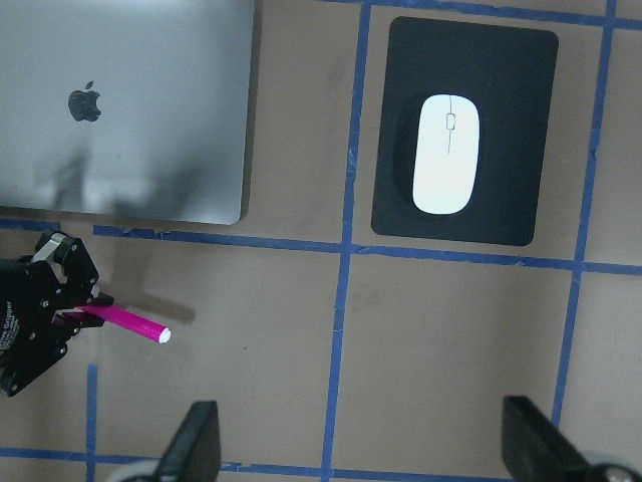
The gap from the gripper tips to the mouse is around 0.327 m.
